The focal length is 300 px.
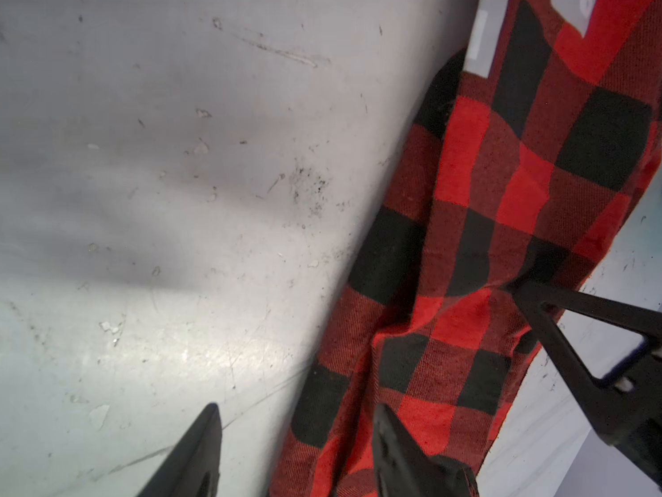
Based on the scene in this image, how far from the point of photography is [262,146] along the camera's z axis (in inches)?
4.51

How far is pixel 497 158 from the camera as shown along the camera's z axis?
147 millimetres

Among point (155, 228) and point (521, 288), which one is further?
point (521, 288)

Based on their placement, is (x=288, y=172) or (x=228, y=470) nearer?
(x=288, y=172)

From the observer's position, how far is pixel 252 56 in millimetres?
104

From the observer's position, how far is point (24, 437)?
0.098 m

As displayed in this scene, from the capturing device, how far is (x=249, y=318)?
13.4 cm

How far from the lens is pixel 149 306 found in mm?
109

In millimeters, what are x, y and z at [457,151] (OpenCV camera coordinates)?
(52, -38, 132)

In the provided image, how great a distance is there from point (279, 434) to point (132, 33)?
0.181 meters

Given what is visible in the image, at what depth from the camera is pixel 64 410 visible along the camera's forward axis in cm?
10.3

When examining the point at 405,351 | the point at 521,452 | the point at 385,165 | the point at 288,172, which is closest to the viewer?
the point at 288,172

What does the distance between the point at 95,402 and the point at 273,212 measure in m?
0.099

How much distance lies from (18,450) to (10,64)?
12.2 centimetres

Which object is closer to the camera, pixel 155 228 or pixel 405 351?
pixel 155 228

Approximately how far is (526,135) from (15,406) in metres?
0.242

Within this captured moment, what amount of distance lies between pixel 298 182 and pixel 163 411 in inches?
4.38

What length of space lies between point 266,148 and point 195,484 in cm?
10.1

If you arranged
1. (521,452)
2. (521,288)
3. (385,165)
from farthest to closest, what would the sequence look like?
1. (521,452)
2. (521,288)
3. (385,165)

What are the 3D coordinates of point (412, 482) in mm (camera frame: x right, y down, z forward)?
(17, 47, 66)

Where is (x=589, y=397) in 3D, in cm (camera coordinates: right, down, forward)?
(12.8, 7.0, 16.2)

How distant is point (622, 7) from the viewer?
0.532ft

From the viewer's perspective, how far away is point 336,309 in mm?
157
